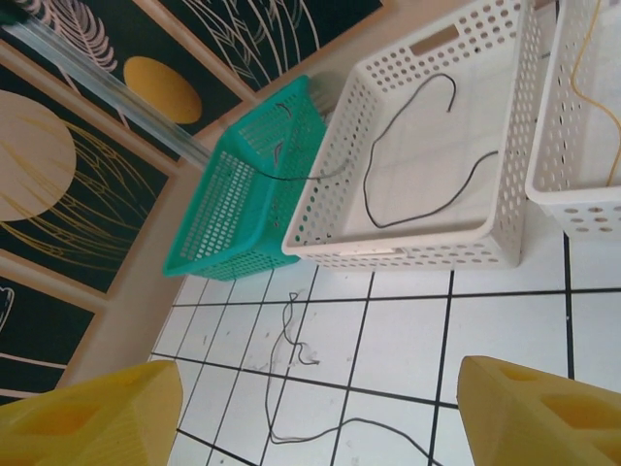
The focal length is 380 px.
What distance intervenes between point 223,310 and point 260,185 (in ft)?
0.891

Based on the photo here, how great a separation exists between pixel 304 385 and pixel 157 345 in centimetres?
43.0

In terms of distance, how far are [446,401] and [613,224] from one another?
0.618ft

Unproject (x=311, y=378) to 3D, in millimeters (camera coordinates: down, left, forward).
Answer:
(162, -2, 439)

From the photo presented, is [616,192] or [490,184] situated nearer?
[616,192]

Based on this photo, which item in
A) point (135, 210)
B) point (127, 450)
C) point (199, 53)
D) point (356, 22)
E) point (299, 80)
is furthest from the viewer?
point (135, 210)

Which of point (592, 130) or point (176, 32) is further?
point (176, 32)

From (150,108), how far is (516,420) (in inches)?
38.19

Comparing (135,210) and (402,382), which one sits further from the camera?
(135,210)

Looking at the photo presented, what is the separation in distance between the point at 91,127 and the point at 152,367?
2.931 feet

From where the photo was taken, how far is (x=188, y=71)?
2.503ft

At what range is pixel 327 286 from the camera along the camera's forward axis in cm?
50.0

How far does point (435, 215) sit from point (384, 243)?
0.369 feet

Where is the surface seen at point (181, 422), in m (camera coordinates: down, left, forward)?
(0.277, 0.192, 0.568)

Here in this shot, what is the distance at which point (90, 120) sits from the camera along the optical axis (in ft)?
2.681

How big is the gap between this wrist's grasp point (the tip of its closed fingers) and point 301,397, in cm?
37.4

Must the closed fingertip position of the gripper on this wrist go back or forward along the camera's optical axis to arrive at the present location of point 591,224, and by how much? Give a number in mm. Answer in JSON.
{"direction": "forward", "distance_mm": 193}

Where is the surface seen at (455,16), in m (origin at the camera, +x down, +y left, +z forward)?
(-0.275, -0.182, 0.475)

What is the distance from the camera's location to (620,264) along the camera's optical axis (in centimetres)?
28.8

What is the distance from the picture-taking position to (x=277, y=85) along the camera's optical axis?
2.411ft

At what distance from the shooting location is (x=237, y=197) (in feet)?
2.538

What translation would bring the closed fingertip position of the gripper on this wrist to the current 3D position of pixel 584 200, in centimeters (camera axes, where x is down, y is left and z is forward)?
(-5.9, -18.0, 15.8)

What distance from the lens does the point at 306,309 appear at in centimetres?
50.6

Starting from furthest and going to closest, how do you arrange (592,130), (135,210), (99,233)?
(135,210)
(99,233)
(592,130)

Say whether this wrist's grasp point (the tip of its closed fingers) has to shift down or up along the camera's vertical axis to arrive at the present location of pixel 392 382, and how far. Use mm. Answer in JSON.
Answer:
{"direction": "down", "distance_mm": 106}

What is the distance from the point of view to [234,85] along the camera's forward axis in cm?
76.5

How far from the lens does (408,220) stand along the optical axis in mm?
457
